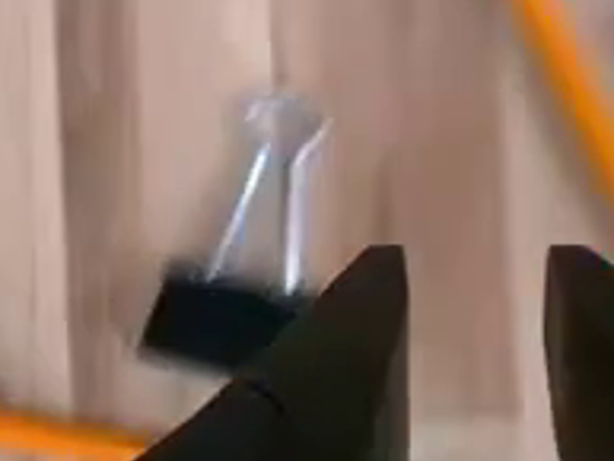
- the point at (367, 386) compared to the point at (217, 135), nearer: The point at (367, 386)
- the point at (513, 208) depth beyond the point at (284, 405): 122 millimetres
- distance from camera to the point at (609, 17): 187 millimetres
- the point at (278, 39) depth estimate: 198 millimetres
